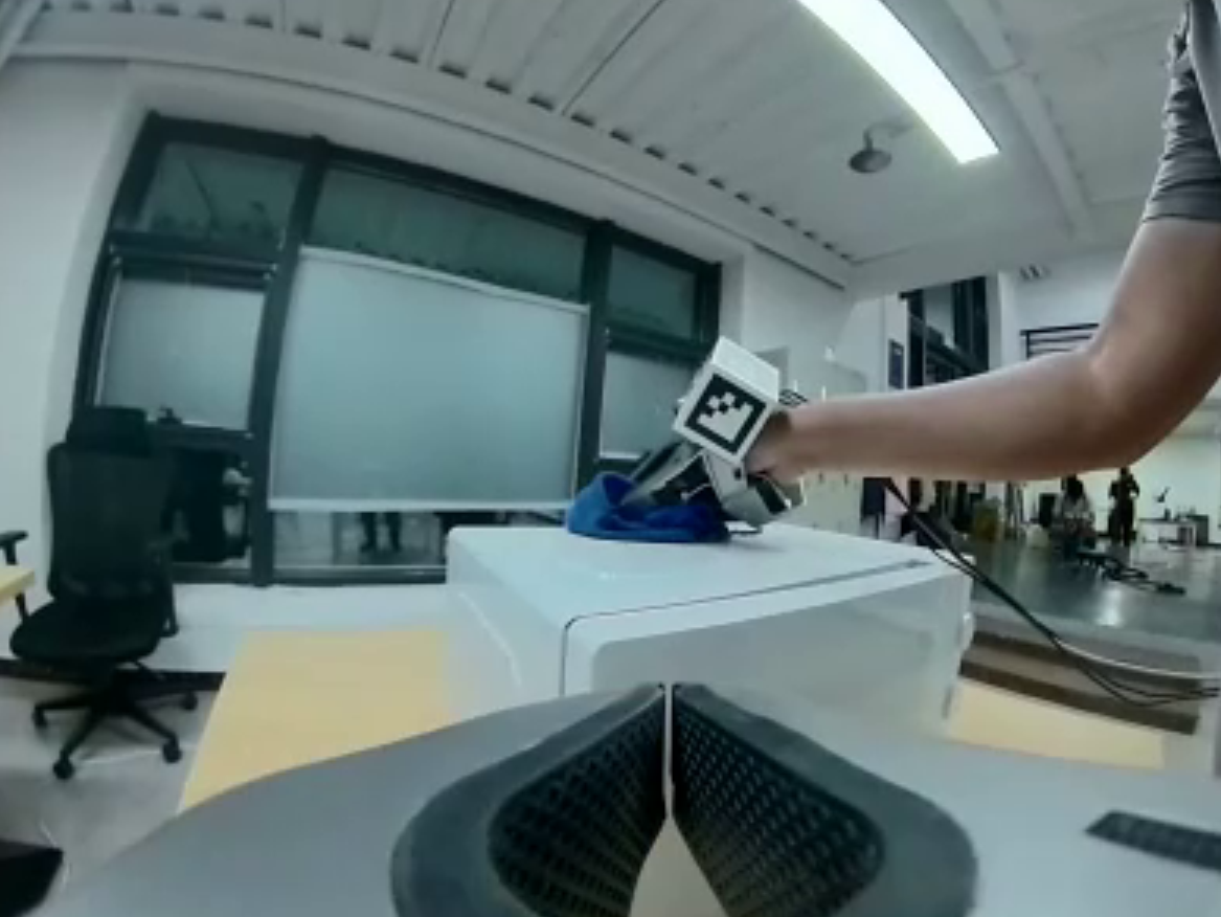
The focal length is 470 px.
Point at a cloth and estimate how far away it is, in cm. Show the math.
Location: (604, 513)
Opposite edges: (574, 504), (724, 516)
Apparent size = sqrt((724 - 574)^2 + (516 - 504)^2) = 150 px
Actual size: about 15.1 cm
Depth = focal length * actual size / apparent size = 470 * 15.1 / 150 = 47.3 cm
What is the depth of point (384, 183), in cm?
223.3
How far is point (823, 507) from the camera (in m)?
3.090
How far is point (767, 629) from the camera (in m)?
0.246
